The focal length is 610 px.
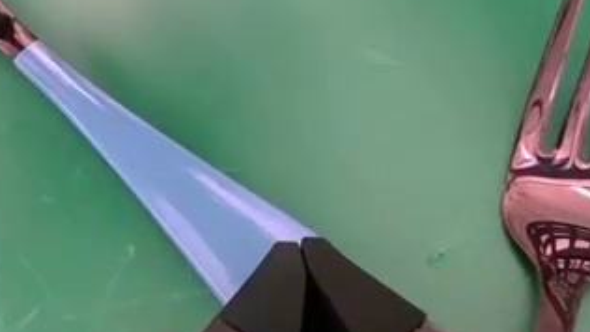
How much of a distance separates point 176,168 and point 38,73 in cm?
5.1

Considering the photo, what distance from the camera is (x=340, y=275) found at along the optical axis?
9.0 cm

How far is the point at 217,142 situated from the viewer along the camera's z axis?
0.152 metres

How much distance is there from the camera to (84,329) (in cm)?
13.5

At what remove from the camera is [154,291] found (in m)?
0.139

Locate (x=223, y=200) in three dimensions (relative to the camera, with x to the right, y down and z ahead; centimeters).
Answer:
(-1.8, 0.8, 14.6)

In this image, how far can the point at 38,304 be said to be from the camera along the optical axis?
0.138 meters

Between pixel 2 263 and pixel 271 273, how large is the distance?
0.087m

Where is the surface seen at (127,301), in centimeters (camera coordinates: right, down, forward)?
(-3.9, 3.2, 13.8)

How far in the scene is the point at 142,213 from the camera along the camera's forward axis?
0.482 feet

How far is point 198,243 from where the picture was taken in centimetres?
14.2

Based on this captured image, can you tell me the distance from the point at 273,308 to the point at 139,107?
9.5 centimetres

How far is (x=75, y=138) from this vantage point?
156 mm

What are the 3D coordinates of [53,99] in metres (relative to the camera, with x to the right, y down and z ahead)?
(-0.067, -0.018, 0.160)

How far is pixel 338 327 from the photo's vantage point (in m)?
0.078
